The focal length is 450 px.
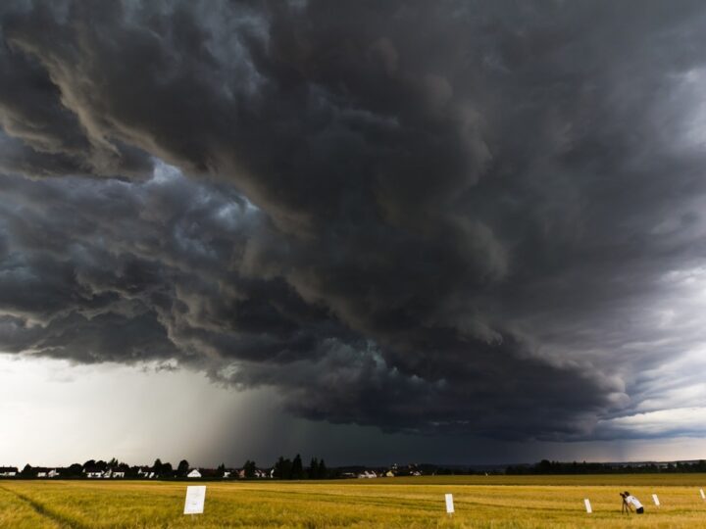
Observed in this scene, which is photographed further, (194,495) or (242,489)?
(242,489)

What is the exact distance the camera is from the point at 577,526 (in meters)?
21.5

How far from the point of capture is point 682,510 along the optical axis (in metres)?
33.8

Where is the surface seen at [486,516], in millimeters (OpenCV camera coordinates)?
(8416, 15876, 28234)

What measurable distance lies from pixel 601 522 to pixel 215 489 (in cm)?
6523

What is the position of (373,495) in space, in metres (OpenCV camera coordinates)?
(2.60, 29.84, 58.03)

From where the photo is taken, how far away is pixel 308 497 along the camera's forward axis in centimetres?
5216

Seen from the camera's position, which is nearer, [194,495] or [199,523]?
[194,495]

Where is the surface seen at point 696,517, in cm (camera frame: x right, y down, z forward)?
(2076, 1531, 2712)

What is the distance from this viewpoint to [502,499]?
50031 millimetres

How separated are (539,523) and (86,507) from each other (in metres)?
29.9

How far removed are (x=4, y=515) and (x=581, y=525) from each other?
3131cm

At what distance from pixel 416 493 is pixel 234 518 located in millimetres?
47014

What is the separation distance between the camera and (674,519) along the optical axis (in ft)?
83.6

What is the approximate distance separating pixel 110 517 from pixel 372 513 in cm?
1584

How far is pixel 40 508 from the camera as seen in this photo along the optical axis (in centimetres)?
3341

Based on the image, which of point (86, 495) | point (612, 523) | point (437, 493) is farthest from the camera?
point (437, 493)

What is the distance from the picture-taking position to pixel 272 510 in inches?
1247

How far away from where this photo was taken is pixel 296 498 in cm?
4938

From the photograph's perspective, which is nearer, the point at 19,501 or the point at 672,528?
the point at 672,528

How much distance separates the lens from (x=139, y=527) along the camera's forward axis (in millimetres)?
20688

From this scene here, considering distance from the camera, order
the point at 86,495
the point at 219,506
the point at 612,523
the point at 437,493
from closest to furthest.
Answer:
the point at 612,523
the point at 219,506
the point at 86,495
the point at 437,493

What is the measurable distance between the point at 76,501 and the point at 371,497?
3049 centimetres
